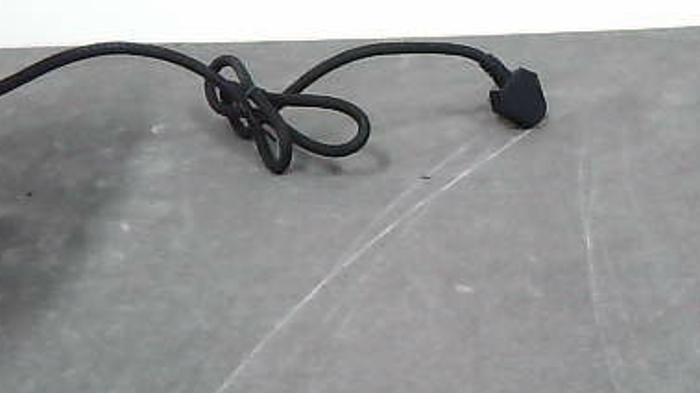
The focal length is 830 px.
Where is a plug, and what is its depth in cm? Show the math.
Position in the image: (519, 96)
Endpoints: (505, 83), (542, 119)
Span in pixels = sqrt((542 - 505)**2 + (119 - 83)**2) = 52 px
True span ~ 3.4 cm
Distance from the camera = focal length * true span / span in pixels = 830 * 3.4 / 52 = 54.3 cm
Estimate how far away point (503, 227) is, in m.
0.44
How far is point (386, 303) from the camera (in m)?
0.38
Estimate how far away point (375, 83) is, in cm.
61.7
